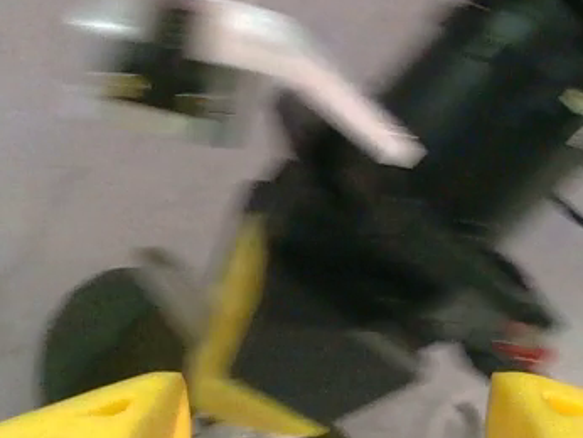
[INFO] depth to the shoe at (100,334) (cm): 31.7
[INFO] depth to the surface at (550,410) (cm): 7.8
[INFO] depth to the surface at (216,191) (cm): 41.6
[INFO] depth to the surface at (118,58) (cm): 13.6
